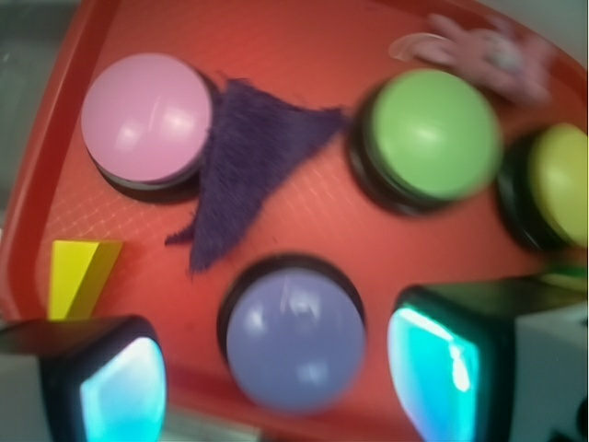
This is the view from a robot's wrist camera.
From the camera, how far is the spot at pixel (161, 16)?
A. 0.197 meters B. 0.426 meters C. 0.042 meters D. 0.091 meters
A.
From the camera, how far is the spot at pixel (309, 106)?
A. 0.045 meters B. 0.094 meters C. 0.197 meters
C.
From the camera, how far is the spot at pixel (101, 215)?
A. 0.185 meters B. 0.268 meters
A.
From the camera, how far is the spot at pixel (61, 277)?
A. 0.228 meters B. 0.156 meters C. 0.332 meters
B.
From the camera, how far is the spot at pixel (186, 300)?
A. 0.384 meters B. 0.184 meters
B.
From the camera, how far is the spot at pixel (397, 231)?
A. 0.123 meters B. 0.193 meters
B.
